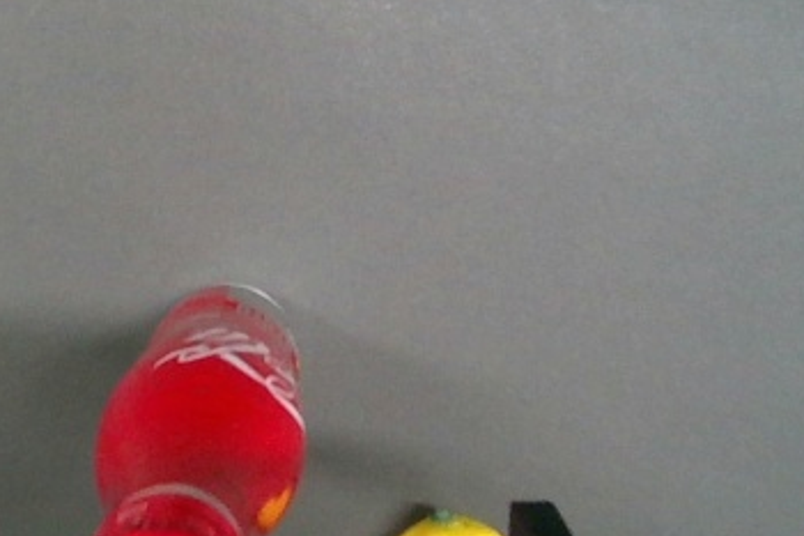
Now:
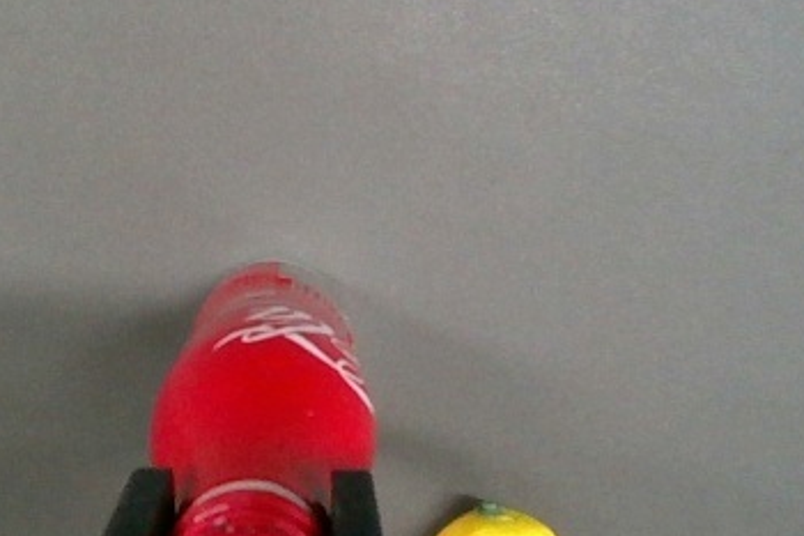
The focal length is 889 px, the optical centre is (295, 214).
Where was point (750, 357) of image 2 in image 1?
[687, 369]
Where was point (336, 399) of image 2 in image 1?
[263, 412]
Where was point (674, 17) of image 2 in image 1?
[607, 50]
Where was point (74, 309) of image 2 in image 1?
[48, 332]
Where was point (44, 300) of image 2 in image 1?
[19, 324]
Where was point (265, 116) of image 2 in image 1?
[225, 148]
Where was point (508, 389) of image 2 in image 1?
[460, 403]
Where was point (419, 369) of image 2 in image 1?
[375, 384]
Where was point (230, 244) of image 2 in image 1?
[195, 269]
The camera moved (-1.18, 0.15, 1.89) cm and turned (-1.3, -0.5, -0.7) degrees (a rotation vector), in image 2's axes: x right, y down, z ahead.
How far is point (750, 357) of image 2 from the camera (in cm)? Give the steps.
In image 1: (687, 369)
Lens distortion: small
With the camera's turn undone = (687, 369) rotated by (1.3, 0.5, 0.7) degrees = (693, 354)
Disparity in x = 693 − 750 = -57 px
Pixels from centre = 693 − 295 = 398 px
Depth = (focal length × move right − pixels from centre × move ahead) ÷ disparity = (889 × (-1.18) − 398 × 1.89) ÷ (-57) = (-1049.02 − 752.22) ÷ (-57) = -1801.24 ÷ (-57) = 31.6 cm
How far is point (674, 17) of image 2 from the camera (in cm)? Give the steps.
In image 1: (607, 50)
Lens distortion: small
With the camera's turn undone = (607, 50) rotated by (1.3, 0.5, 0.7) degrees = (619, 32)
Disparity in x = 619 − 674 = -55 px
Pixels from centre = 619 − 295 = 324 px
Depth = (focal length × move right − pixels from centre × move ahead) ÷ disparity = (889 × (-1.18) − 324 × 1.89) ÷ (-55) = (-1049.02 − 612.36) ÷ (-55) = -1661.38 ÷ (-55) = 30.2 cm
